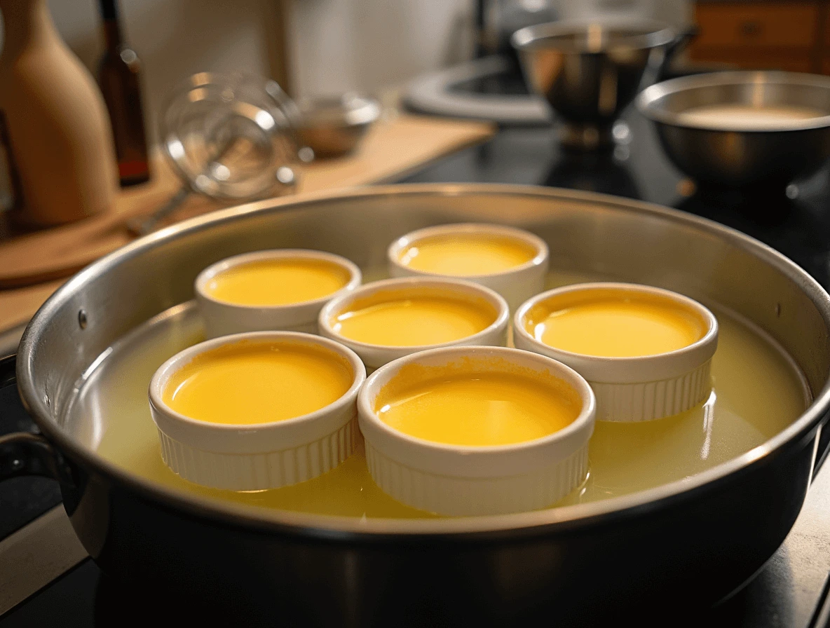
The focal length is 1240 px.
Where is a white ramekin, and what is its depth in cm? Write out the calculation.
Pixel: (476, 465)
Endpoints: (366, 445), (587, 448)
Span in pixels = √((587 - 366)² + (448 - 445)²) = 221 px
True span ≈ 8.6 cm
Distance = focal length × true span / span in pixels = 1240 × 8.6 / 221 = 48.3 cm
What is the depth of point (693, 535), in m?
0.42
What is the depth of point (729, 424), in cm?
56.0
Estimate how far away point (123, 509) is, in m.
0.43
